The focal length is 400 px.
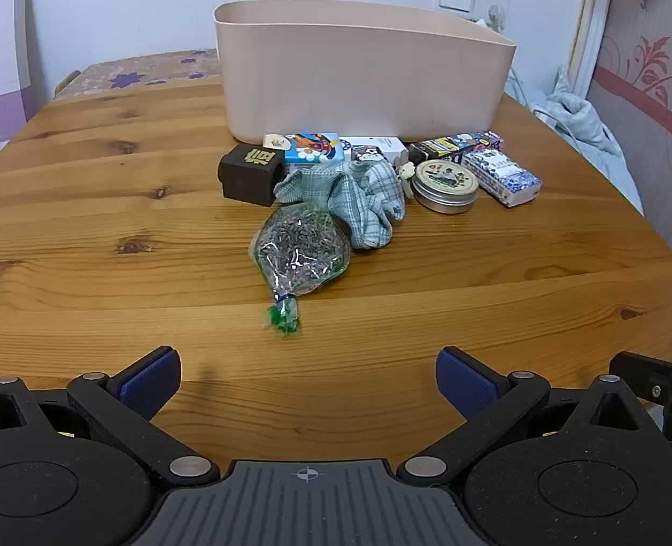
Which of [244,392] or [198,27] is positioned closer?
[244,392]

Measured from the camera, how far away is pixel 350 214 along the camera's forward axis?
9.25 inches

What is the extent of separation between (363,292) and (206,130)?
255mm

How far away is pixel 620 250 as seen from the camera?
291 mm

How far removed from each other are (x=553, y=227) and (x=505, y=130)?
0.651ft

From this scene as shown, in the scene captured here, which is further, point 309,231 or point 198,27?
point 198,27

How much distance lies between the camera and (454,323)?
8.79 inches

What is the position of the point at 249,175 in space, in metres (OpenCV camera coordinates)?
(-0.060, -0.069, 0.271)

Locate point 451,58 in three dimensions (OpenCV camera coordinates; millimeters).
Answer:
(103, -184, 300)

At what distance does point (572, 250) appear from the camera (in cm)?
28.3

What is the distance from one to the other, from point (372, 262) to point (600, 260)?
0.197m

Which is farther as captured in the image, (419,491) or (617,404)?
(617,404)

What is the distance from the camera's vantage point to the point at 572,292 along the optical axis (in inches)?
9.79

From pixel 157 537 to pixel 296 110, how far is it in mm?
326

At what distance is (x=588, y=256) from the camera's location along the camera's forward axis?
0.279 metres

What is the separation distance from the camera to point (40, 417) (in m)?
0.064

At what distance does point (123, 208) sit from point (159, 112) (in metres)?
0.195

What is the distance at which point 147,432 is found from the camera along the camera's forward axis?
0.069 m

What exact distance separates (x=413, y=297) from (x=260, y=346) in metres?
0.094

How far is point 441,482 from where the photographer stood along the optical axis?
0.060 m

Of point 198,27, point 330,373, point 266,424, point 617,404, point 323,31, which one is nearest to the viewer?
point 617,404

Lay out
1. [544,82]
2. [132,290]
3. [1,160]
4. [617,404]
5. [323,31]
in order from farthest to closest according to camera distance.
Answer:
[544,82] → [1,160] → [323,31] → [132,290] → [617,404]

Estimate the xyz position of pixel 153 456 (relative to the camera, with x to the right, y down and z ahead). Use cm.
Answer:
(-3.3, 3.4, 6.2)
